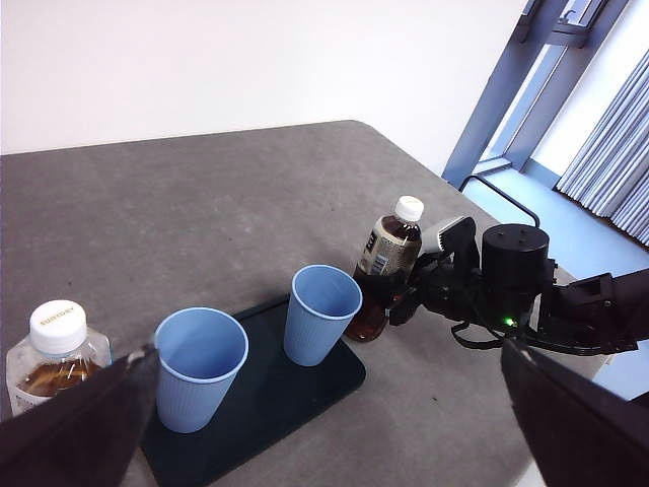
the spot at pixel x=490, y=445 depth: 571 mm.
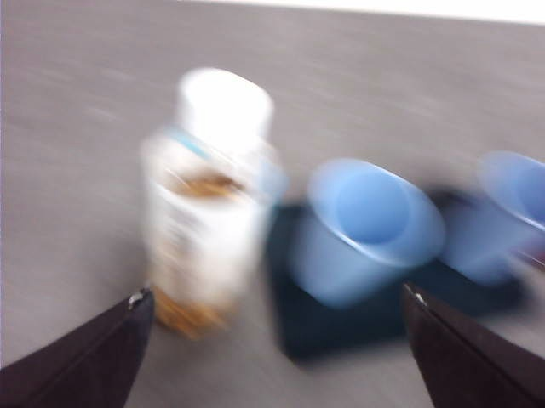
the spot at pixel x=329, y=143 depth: 486 mm.
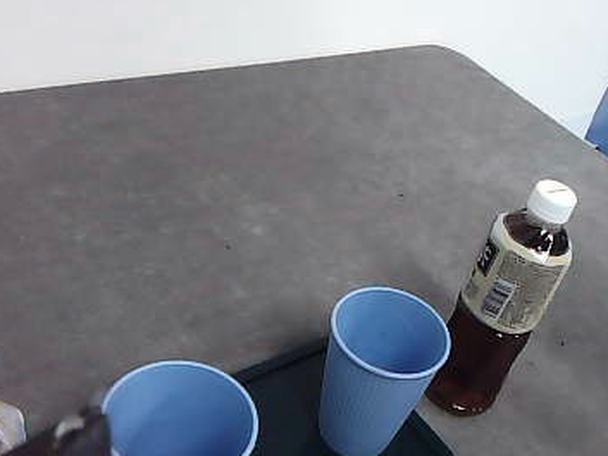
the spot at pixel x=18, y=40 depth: 826 mm.
